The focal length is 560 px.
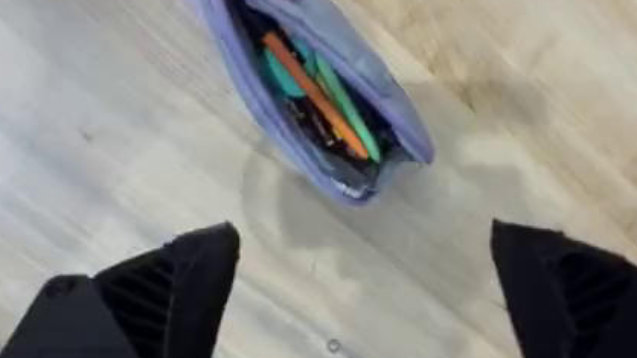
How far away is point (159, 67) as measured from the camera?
0.435m

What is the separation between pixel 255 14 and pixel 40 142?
20.4 cm

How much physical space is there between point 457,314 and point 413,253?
68 millimetres

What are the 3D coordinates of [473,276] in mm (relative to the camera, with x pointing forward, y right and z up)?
(463, 132, -83)

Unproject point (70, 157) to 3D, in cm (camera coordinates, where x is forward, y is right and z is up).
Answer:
(44.6, -19.0, 1.6)

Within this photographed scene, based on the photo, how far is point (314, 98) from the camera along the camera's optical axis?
1.318 ft

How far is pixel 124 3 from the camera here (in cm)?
42.7

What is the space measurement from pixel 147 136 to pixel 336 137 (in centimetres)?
14.8

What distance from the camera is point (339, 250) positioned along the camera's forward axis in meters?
0.459

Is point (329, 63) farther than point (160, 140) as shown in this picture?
No

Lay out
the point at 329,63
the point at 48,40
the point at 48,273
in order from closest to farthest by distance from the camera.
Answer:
1. the point at 329,63
2. the point at 48,40
3. the point at 48,273

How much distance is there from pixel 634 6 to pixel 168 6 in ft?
1.184

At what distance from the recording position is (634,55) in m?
0.434

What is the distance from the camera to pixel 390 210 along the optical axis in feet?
1.490

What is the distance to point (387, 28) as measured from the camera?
1.411 ft

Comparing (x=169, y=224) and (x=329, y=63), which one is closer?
(x=329, y=63)

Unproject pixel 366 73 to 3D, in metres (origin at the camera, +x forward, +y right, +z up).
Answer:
(0.369, 0.032, 0.069)

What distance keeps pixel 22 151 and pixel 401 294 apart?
319 mm

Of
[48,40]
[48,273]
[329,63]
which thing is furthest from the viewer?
[48,273]

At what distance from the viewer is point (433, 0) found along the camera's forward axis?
427 millimetres

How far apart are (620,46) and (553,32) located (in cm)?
5.7

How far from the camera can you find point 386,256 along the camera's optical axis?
46.0 cm

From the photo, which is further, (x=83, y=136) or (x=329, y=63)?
(x=83, y=136)
